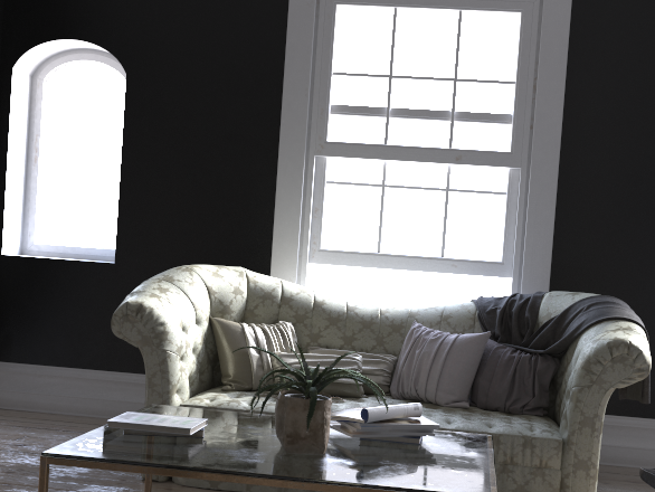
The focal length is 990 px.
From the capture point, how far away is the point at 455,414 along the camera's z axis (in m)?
5.31

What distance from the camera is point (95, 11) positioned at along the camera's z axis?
7002 millimetres

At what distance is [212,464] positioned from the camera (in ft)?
10.3

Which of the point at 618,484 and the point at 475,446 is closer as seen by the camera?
the point at 475,446

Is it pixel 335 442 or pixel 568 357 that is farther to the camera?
pixel 568 357

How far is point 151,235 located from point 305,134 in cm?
130

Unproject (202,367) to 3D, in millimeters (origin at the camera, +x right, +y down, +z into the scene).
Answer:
(-711, 695, 5667)

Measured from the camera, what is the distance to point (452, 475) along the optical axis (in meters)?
3.20

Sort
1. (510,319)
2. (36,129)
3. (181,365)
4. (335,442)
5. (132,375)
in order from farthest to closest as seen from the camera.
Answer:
(36,129) → (132,375) → (510,319) → (181,365) → (335,442)

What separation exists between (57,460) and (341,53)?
413 cm

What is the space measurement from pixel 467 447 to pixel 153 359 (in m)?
2.07

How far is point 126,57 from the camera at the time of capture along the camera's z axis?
22.9ft

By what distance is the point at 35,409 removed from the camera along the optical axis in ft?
22.9

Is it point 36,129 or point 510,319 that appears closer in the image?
point 510,319

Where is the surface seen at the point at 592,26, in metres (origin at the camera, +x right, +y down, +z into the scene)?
(1.74, -1.43, 6.50)

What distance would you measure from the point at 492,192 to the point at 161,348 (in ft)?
8.34

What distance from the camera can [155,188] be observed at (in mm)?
6919

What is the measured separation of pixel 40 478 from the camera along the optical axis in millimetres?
3154

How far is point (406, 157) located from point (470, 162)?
42 cm

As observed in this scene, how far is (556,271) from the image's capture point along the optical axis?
21.3 feet

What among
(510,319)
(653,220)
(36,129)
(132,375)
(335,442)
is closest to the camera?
(335,442)

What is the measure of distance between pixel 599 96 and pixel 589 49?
0.31 m

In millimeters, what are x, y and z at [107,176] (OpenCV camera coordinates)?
(-1601, -507, 7326)
